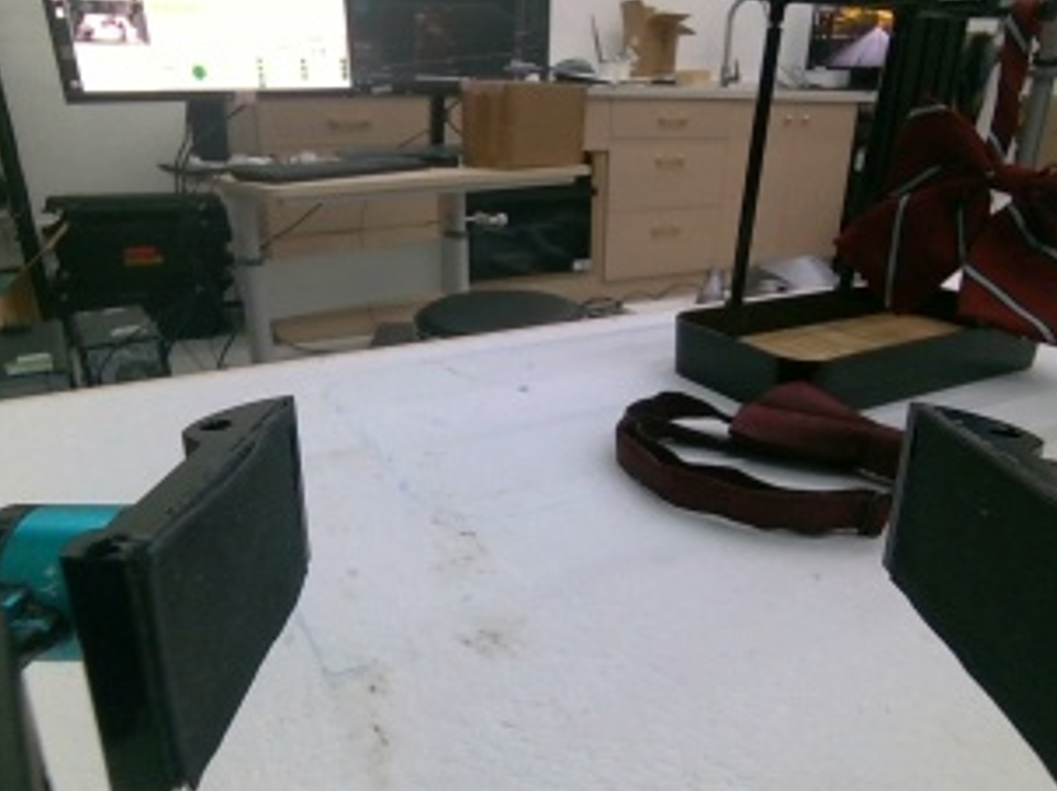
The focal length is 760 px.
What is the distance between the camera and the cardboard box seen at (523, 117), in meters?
About 1.61 m
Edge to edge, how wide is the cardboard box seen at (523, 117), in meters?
About 0.17 m
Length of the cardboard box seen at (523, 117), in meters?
About 0.26 m
